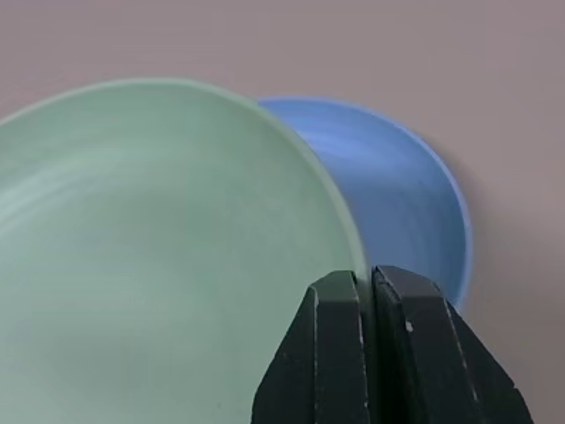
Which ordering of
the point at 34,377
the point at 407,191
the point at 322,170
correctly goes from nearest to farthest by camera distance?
the point at 322,170
the point at 34,377
the point at 407,191

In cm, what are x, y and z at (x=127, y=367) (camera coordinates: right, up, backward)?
(-3.8, -3.8, -13.7)

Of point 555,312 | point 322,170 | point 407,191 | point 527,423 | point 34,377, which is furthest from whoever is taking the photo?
point 407,191

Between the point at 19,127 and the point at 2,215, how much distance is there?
0.096ft

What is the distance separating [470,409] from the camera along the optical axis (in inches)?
2.52

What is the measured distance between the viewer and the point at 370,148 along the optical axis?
0.907 ft

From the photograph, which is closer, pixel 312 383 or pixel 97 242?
pixel 312 383

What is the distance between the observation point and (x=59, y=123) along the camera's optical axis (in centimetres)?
17.6

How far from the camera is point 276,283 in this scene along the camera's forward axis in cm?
13.1

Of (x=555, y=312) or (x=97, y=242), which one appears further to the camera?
(x=555, y=312)

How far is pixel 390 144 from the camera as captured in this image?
272 millimetres

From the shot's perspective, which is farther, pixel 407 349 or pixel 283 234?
pixel 283 234

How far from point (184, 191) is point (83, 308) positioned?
4.2 centimetres

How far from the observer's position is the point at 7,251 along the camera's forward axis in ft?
0.586

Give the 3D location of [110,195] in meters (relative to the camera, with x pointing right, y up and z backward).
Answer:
(-0.052, 0.005, -0.172)

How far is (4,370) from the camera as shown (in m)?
0.153

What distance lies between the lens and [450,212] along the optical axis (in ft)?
0.774

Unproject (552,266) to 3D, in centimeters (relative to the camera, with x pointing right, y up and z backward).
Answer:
(10.8, -2.2, -22.0)

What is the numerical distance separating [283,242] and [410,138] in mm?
153

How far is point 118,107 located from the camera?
0.169 meters

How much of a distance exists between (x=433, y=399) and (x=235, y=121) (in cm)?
9.8

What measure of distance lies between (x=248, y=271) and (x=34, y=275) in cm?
7.4

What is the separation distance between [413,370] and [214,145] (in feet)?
0.328
